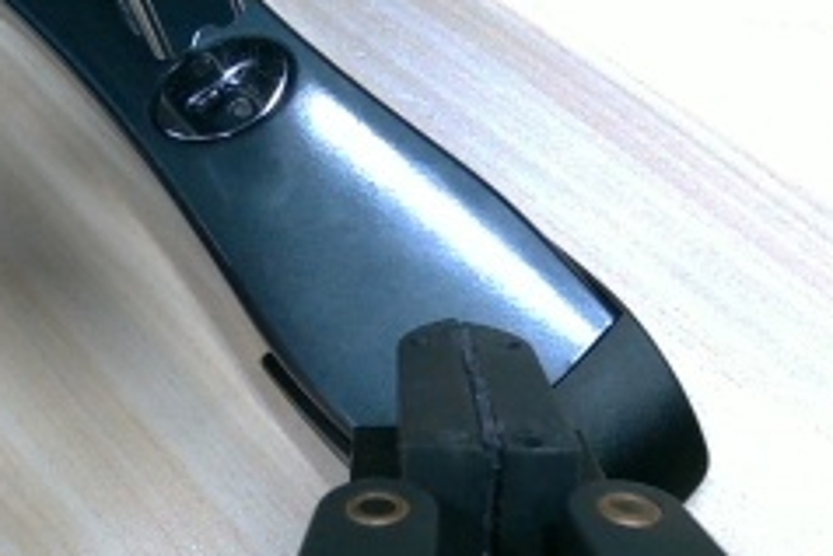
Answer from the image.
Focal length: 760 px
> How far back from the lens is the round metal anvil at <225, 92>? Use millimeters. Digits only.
142
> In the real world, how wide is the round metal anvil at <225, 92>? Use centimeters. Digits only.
2.4
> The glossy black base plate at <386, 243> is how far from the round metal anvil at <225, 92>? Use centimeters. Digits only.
4.6
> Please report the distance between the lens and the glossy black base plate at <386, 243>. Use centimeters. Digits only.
12.6
